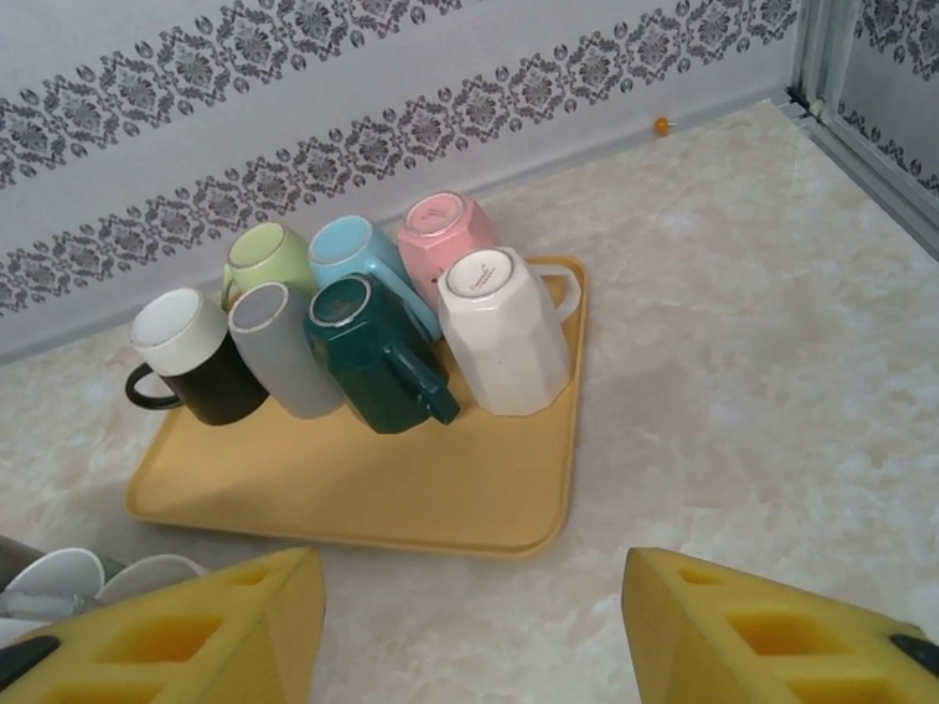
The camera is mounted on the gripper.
Q: Turning the picture 90 degrees clockwise into portrait, which half would hold the grey mug located at (279, 352), the bottom or top?
[1] top
[2] bottom
A: 1
Q: To hide the grey mug located at (279, 352), which half of the photo should you cover, the left or right?
[1] right
[2] left
A: 2
Q: In a mirror-image copy of this photo, is the dark green mug located at (374, 360) to the right or left of the black mug located at (191, 367)?
[1] right
[2] left
A: 2
Q: Gust hitting the pale green mug located at (269, 263) on its outward-facing side: would it move left or right in the photo?
[1] right
[2] left
A: 1
